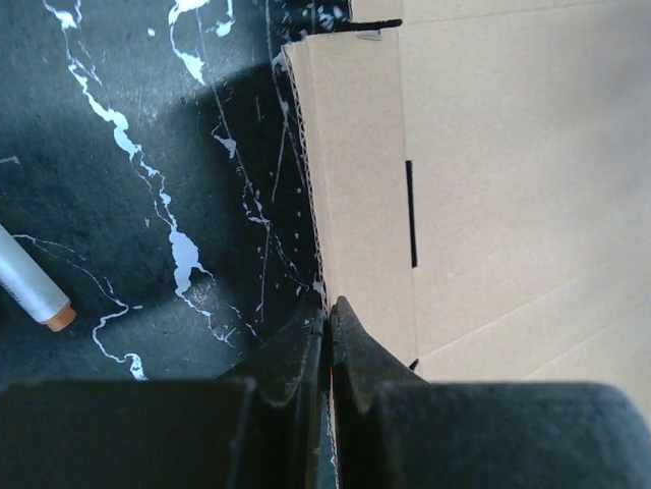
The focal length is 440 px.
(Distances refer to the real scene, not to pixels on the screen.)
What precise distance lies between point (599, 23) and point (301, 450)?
0.324 meters

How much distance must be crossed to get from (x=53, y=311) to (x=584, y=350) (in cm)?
35.5

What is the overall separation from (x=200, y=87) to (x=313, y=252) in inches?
3.57

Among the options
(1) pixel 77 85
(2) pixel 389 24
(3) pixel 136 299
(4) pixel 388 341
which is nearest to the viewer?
(1) pixel 77 85

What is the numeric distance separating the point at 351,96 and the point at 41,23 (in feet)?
0.400

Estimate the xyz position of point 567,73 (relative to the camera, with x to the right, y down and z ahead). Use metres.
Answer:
(0.151, -0.106, 0.270)

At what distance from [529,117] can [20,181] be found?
0.261 m

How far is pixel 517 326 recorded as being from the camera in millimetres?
295

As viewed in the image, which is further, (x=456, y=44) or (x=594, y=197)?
(x=594, y=197)

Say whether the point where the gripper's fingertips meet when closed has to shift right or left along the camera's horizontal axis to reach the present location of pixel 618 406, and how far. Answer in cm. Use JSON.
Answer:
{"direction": "right", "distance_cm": 2.1}

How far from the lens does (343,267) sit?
0.220 meters

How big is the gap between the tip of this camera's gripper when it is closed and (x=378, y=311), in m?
0.095

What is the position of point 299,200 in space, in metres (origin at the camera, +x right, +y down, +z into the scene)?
(-0.012, -0.021, 0.211)

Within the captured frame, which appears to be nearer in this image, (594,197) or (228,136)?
(228,136)

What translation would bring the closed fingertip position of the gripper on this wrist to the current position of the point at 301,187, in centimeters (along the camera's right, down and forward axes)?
(-1.2, -4.6, 6.1)

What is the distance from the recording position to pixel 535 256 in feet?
0.952

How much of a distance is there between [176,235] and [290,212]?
2.08 inches

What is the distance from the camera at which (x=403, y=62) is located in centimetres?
21.4

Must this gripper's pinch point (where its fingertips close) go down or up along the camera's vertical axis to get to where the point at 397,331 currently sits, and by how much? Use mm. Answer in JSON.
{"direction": "down", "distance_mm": 30}

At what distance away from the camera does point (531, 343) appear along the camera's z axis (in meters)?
0.306

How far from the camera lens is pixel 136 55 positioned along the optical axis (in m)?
0.169

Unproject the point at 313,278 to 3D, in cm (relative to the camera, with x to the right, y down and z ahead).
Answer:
(-0.6, 1.7, 22.3)

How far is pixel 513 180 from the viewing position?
0.878ft

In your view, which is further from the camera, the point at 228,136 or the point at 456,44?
the point at 456,44

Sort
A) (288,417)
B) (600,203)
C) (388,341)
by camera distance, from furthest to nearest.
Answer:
1. (600,203)
2. (388,341)
3. (288,417)

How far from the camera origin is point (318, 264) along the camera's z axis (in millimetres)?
212

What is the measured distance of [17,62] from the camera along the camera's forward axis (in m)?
0.153
